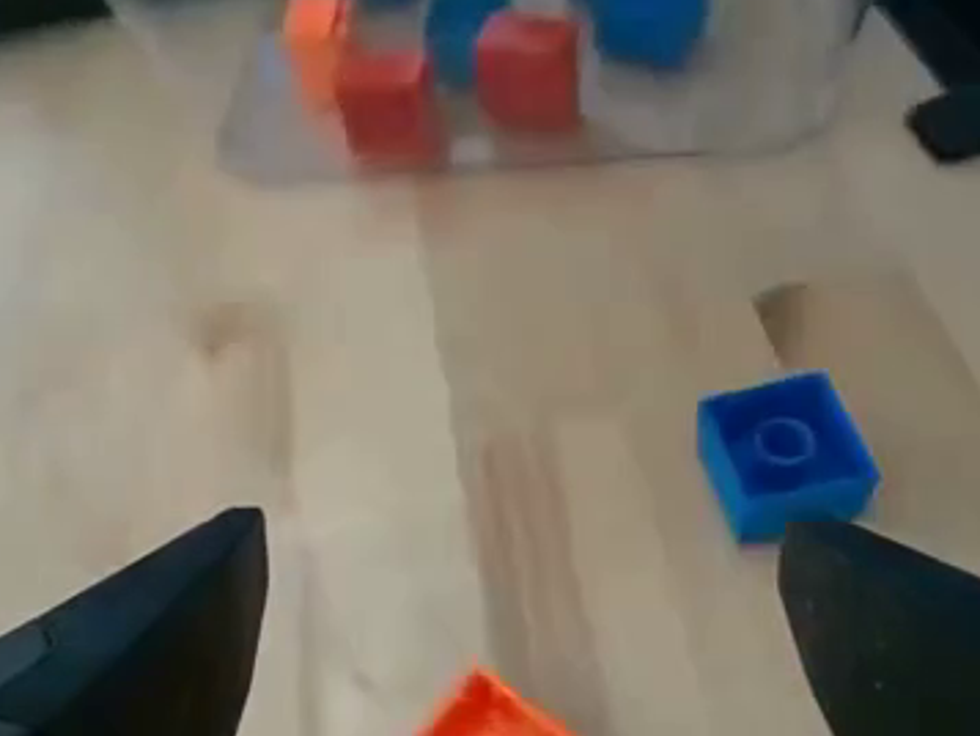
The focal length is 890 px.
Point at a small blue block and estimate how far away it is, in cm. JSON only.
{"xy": [791, 468], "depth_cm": 20.7}
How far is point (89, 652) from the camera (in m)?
0.070
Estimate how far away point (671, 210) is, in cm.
29.1
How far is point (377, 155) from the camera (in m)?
0.318
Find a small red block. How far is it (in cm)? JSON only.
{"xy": [528, 45], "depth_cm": 29.5}
